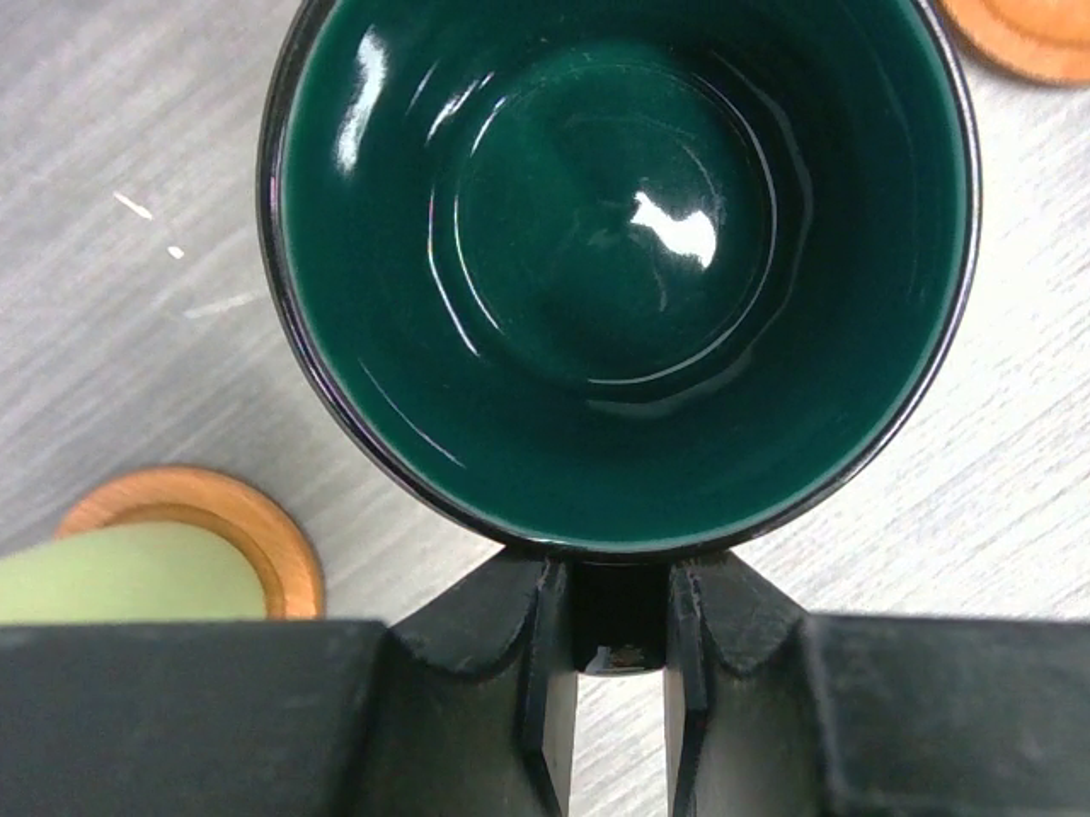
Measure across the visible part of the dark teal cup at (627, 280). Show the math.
Real size ≈ 8.8 cm
Edges: (269, 280), (968, 280)
Size in the image = 968 - 269 = 699 px
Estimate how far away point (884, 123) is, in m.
0.101
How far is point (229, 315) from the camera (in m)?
0.234
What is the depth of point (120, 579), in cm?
19.0
